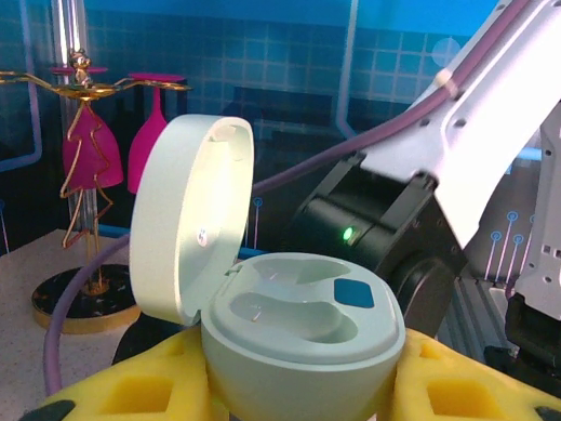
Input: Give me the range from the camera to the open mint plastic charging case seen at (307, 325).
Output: 7.7 cm.
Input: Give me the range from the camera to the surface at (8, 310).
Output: 57.3 cm.
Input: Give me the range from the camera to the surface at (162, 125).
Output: 61.0 cm.
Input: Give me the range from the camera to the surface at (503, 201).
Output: 68.6 cm.
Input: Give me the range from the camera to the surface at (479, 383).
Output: 6.6 cm.
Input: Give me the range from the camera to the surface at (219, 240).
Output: 11.1 cm.
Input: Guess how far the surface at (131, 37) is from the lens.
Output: 75.5 cm.
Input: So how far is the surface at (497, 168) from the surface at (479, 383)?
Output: 17.6 cm.
